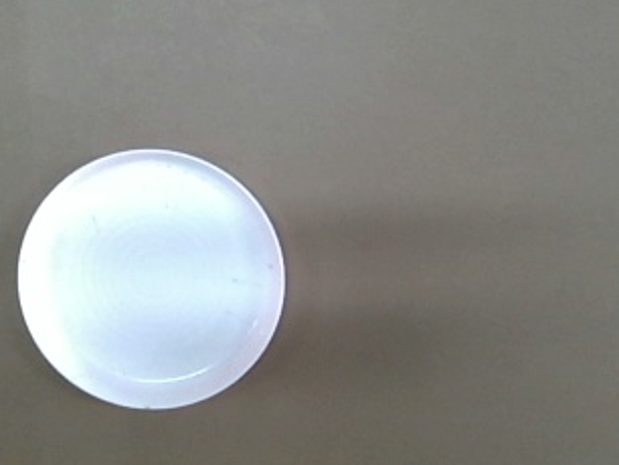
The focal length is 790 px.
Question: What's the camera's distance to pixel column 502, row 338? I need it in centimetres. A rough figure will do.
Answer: 59 cm

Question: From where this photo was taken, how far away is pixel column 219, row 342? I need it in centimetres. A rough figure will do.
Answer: 56 cm

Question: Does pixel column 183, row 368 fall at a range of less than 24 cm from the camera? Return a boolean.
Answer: False

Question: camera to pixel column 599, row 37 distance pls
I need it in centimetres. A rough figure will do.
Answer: 56 cm

